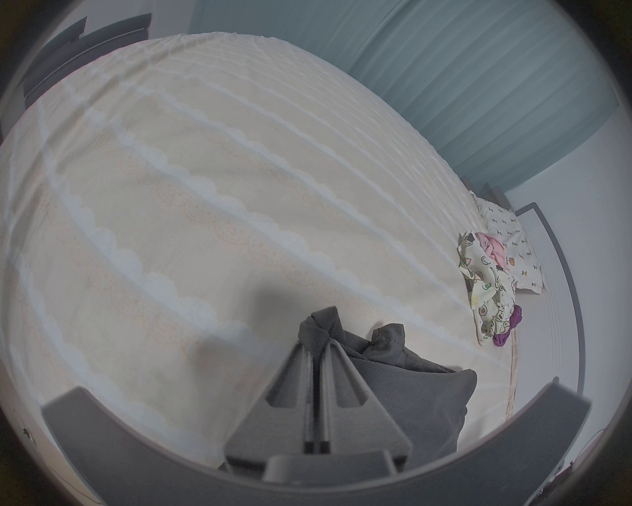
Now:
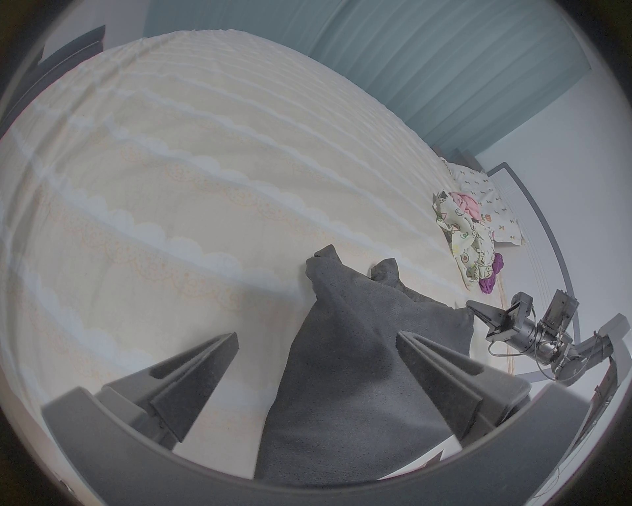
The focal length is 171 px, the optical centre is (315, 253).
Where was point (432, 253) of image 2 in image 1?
[448, 307]
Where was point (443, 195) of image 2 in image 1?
[470, 237]
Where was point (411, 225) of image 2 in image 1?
[431, 273]
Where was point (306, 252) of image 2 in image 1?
[299, 308]
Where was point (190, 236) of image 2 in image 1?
[166, 273]
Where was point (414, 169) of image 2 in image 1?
[442, 204]
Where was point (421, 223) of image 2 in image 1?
[442, 270]
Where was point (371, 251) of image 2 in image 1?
[379, 308]
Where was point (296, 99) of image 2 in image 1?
[324, 117]
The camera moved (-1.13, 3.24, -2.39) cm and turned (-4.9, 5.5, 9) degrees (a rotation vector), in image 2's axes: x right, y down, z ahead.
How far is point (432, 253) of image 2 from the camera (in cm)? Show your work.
Same point in image 1: (448, 307)
Lens distortion: too large to triangulate
Depth by eye ≈ 27.2 cm
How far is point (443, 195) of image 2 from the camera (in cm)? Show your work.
Same point in image 1: (470, 237)
Lens distortion: too large to triangulate
Depth by eye ≈ 37.3 cm
